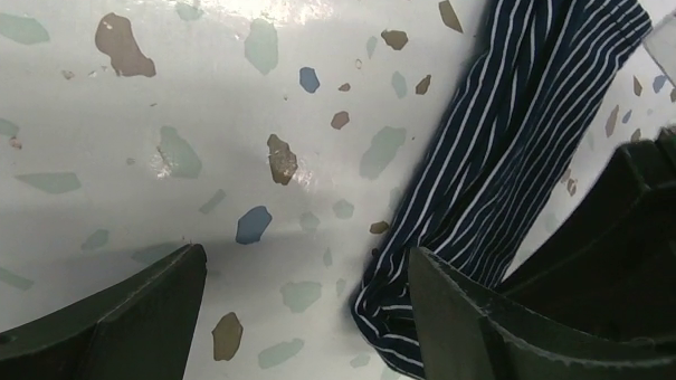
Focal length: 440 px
<question>The striped cloth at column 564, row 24: nearer than 10 inches to the end effector's fingertips?</question>
<answer>Yes.</answer>
